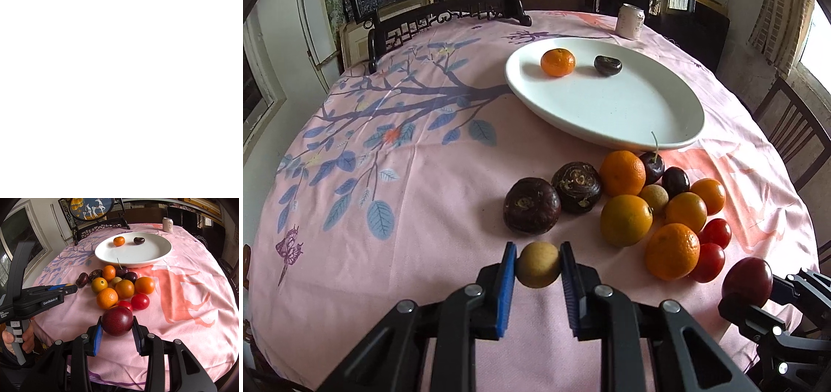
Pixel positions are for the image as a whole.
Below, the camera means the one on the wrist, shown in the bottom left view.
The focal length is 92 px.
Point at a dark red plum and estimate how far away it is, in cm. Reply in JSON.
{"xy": [117, 323], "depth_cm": 9.6}
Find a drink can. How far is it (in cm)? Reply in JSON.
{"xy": [167, 225], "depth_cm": 34.2}
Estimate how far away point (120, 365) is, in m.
0.103
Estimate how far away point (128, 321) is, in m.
0.099
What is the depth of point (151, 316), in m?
0.150
